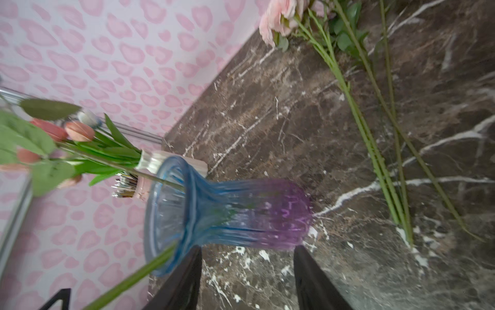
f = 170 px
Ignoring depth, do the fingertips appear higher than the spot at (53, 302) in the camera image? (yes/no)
Yes.
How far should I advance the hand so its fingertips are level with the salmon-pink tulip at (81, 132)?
About 0.227 m.
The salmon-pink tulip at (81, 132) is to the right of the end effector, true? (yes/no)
no
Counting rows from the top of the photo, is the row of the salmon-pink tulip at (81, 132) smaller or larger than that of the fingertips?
Smaller.
